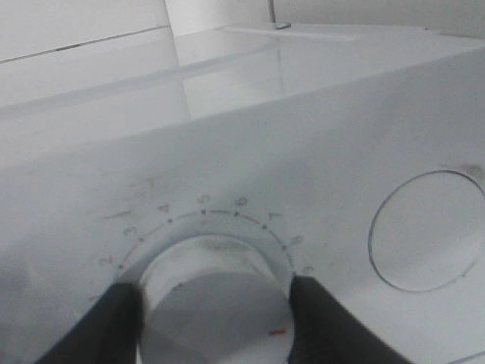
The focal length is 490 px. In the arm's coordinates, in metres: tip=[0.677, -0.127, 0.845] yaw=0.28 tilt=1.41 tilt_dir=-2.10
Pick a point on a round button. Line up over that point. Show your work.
Round button: at (432, 224)
Going straight down, the gripper lands at: (204, 317)
Gap right in the image ≈ -0.010 m (as if seen from straight overhead; perspective puts the point's pixel right of the landing spot)
Gap up in the image ≈ 0.003 m
Image right, in the arm's axes = (cos(yaw), sin(yaw)) = (cos(0.28), sin(0.28)) = (0.961, 0.276)
Image up, in the arm's axes = (-sin(yaw), cos(yaw)) = (-0.276, 0.961)
Move = gap right * image right + gap up * image up = -0.010 * (0.961, 0.276) + 0.003 * (-0.276, 0.961) = (-0.010, 0.000) m
New position = tip + move = (0.677, -0.127) + (-0.010, 0.000) = (0.667, -0.127) m
Length of the move = sqrt((-0.010)^2 + 0.000^2) = 0.010 m
Lined up already (within 0.02 m)? 0.010 < 0.02, so yes
